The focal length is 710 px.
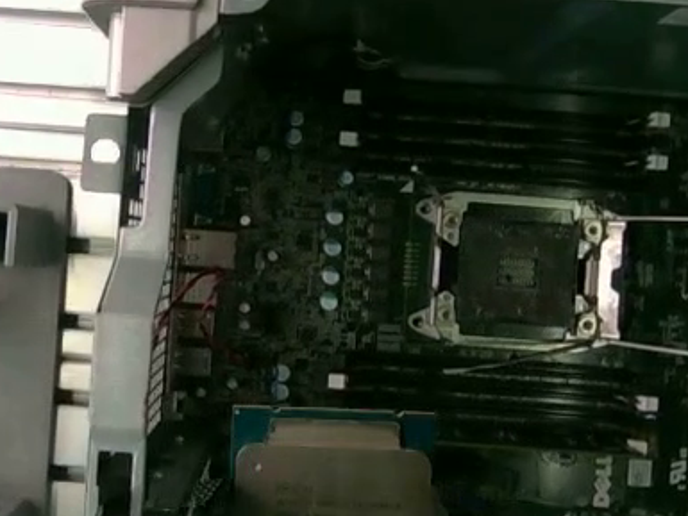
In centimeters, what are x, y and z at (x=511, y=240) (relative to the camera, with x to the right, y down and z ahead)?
(8.2, -0.9, 35.5)

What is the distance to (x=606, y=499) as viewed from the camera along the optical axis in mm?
363

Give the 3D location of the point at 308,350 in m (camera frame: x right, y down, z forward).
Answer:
(-0.018, 0.045, 0.349)

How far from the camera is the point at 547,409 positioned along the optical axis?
0.36m

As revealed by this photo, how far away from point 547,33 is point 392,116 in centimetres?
10.6

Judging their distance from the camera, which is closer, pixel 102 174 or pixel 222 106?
pixel 102 174

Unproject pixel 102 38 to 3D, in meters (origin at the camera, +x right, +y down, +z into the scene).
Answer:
(-0.127, -0.116, 0.361)

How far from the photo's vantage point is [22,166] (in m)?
0.36

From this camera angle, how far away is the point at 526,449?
0.35m

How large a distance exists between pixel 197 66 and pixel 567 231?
215 mm

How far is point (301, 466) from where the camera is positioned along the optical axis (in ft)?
0.50

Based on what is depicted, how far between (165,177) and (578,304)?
0.23m

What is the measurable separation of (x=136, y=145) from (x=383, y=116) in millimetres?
163

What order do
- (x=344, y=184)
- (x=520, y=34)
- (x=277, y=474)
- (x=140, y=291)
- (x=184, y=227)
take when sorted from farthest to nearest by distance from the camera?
(x=344, y=184)
(x=184, y=227)
(x=520, y=34)
(x=140, y=291)
(x=277, y=474)

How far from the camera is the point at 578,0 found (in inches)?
8.29

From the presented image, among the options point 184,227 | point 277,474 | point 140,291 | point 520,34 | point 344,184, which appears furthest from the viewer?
point 344,184

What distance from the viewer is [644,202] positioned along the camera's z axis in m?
0.36

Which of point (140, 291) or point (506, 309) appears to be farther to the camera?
point (506, 309)

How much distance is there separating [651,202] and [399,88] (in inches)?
5.40

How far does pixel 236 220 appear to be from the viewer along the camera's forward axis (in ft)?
1.13

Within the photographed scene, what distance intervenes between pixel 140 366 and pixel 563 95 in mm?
256

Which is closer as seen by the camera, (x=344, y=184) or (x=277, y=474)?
(x=277, y=474)

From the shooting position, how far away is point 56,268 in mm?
357
